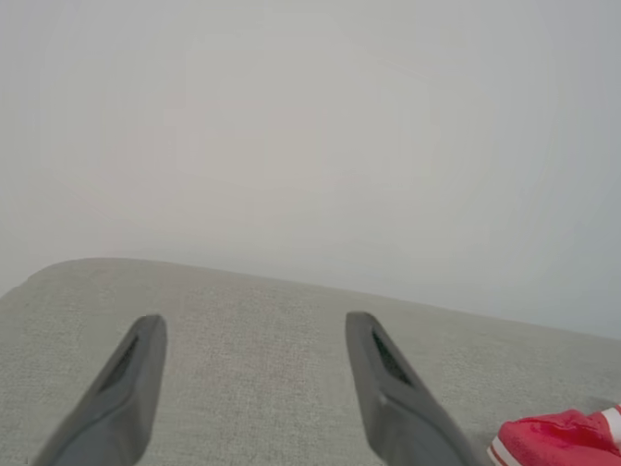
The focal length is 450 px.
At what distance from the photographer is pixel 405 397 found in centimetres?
7.4

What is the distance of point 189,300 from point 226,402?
128 millimetres

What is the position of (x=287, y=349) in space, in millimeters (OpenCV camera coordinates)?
(-19, 93, 357)

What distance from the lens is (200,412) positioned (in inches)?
11.30

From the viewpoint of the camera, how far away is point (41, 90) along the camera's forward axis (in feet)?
1.75

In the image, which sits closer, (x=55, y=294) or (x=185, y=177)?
(x=55, y=294)

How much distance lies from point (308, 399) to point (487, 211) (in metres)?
0.42

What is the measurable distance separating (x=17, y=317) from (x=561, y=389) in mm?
445

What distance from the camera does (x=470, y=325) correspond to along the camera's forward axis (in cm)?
42.9

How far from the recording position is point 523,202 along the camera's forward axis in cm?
63.0

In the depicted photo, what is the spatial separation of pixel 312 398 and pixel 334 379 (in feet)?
0.08

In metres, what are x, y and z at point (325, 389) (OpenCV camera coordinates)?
(0.010, 0.112, 0.324)

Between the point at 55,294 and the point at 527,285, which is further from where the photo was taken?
the point at 527,285

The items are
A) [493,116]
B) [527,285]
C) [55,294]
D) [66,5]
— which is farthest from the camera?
[527,285]

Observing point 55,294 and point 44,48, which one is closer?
point 55,294

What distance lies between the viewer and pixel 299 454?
0.27m

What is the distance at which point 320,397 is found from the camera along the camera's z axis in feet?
1.04

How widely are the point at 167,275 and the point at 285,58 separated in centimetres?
28.6

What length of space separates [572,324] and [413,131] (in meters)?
0.40

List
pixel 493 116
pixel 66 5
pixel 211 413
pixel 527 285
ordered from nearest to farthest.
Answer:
pixel 211 413
pixel 66 5
pixel 493 116
pixel 527 285

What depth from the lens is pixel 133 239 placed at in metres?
0.62

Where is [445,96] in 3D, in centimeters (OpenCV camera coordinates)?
(16.0, -16.3, 56.7)

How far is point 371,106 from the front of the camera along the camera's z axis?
566mm
